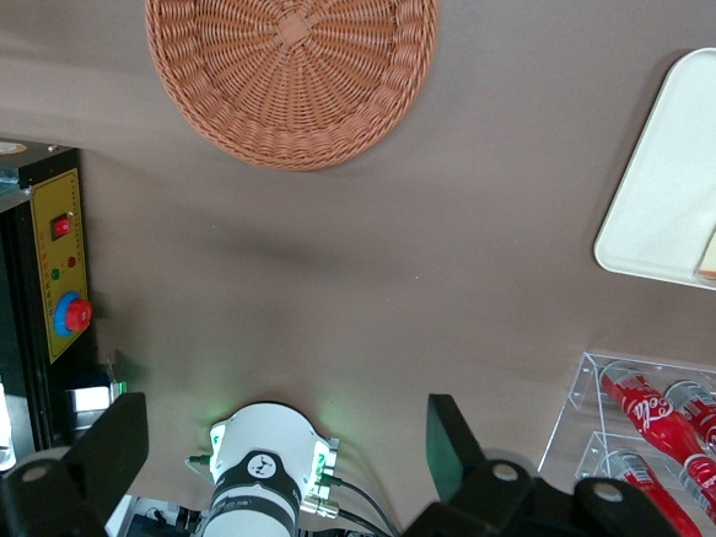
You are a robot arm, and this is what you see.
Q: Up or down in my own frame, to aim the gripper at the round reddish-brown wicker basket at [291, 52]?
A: up
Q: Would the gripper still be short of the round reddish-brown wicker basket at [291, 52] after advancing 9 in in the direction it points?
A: yes
